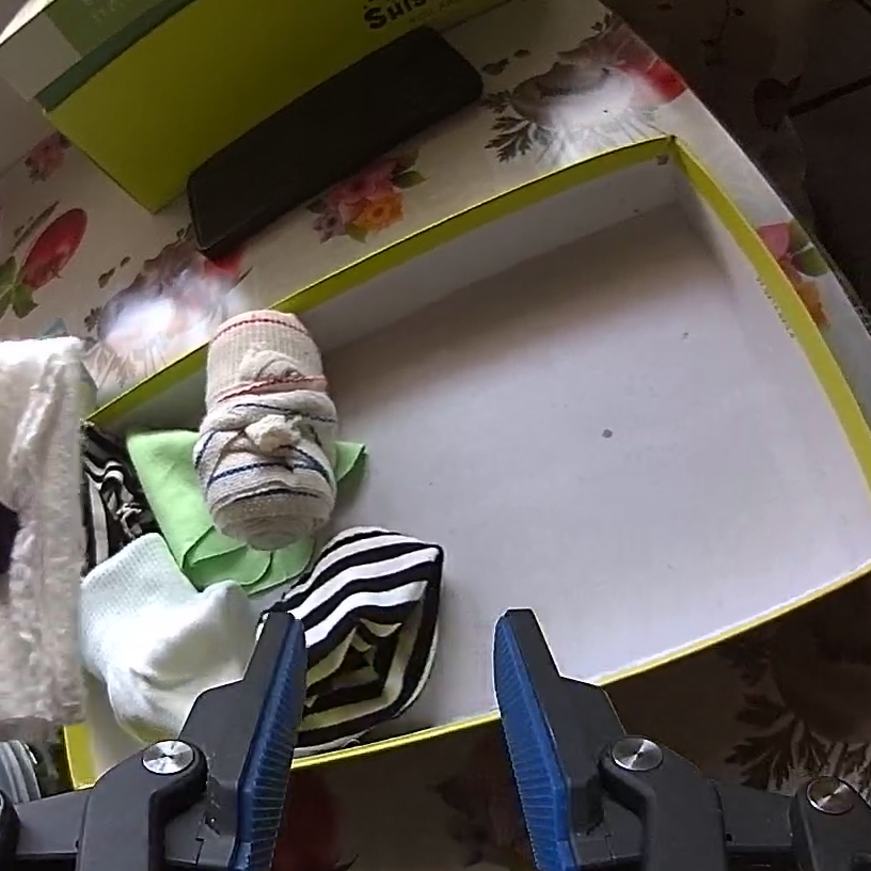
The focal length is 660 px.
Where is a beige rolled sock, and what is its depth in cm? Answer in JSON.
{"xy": [269, 441], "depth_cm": 19.7}
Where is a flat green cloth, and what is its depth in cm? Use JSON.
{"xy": [173, 484], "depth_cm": 24.4}
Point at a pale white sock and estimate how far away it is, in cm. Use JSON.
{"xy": [157, 633], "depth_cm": 20.2}
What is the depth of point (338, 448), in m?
0.233
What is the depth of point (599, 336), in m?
0.211
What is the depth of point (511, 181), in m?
0.254
